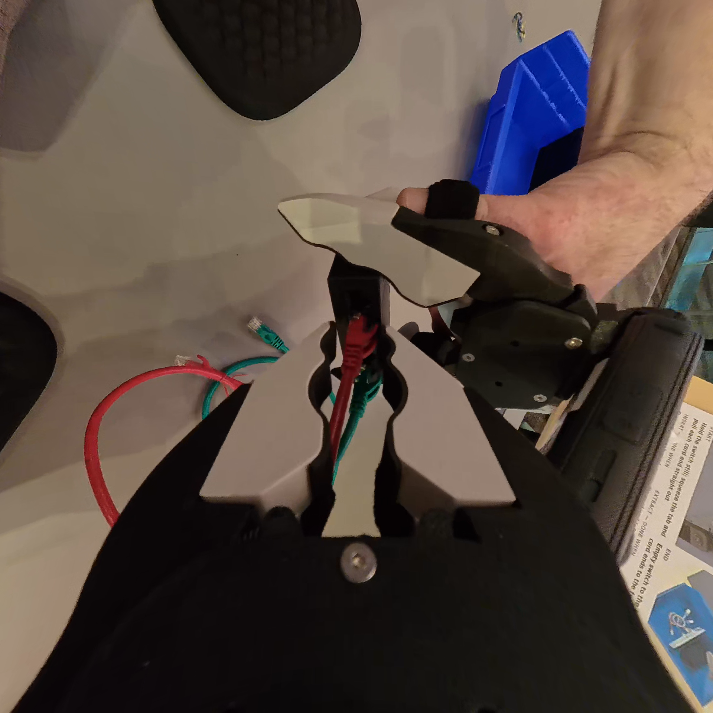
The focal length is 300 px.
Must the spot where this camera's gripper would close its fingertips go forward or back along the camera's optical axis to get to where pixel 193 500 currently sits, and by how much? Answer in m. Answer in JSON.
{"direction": "back", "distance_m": 0.090}

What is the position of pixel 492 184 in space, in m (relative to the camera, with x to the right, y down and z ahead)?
(0.174, -0.220, 0.383)

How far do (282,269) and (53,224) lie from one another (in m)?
0.173

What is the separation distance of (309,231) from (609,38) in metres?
0.158

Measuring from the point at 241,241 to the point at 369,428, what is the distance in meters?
0.264

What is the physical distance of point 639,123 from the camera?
0.424 feet

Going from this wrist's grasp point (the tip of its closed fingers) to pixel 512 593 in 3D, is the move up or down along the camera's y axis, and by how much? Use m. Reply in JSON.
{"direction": "down", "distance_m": 0.051}

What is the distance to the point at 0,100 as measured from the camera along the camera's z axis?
0.662 feet

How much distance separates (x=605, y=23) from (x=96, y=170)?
12.81 inches

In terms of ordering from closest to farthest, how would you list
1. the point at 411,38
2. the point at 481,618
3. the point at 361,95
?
the point at 481,618 < the point at 361,95 < the point at 411,38

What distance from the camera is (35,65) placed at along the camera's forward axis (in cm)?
20.8

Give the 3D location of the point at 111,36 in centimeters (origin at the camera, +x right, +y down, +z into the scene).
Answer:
(-18.5, -24.1, 22.6)

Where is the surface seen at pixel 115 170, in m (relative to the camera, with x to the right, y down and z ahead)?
(-0.190, -0.147, 0.236)

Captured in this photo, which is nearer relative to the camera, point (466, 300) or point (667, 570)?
point (466, 300)

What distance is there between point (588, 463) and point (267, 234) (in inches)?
12.06

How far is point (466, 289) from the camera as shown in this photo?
0.123 m

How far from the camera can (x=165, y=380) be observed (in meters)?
0.270

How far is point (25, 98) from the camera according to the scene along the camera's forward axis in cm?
20.7

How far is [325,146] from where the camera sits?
1.048 feet

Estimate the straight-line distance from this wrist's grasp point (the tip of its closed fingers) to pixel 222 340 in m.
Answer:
0.190

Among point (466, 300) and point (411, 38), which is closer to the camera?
point (466, 300)

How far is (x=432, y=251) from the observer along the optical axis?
0.117 meters

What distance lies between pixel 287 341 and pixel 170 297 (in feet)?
0.370

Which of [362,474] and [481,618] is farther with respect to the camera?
[362,474]

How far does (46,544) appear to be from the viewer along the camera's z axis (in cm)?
24.1

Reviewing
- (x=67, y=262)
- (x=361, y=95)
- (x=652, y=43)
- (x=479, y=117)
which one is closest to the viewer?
(x=652, y=43)

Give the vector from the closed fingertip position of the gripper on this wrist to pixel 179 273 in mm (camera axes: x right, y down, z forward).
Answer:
(-158, -59, 114)
